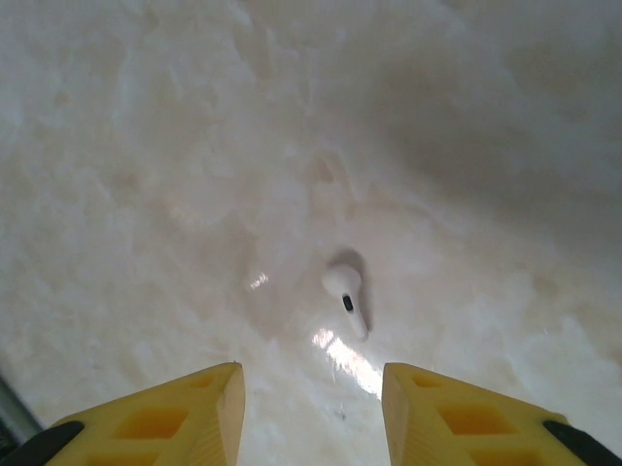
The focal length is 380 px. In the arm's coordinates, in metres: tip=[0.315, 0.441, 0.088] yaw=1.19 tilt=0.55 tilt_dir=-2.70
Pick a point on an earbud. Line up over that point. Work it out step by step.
Earbud: pixel (340, 281)
Going straight down, the gripper lands at: (384, 307)
Gap right in the image ~ -0.018 m
Gap up in the image ~ 0.010 m
Image right, in the arm's axes = (cos(yaw), sin(yaw)) = (cos(1.19), sin(1.19)) = (0.372, 0.928)
Image up, in the arm's axes = (-sin(yaw), cos(yaw)) = (-0.928, 0.372)
Move = gap right * image right + gap up * image up = -0.018 * (0.372, 0.928) + 0.010 * (-0.928, 0.372) = (-0.016, -0.013) m
New position = tip + move = (0.315, 0.441) + (-0.016, -0.013) = (0.299, 0.428) m
Distance to move = sqrt((-0.016)**2 + (-0.013)**2) = 0.021 m
Already lined up (within 0.02 m)? 0.021 >= 0.02, so no
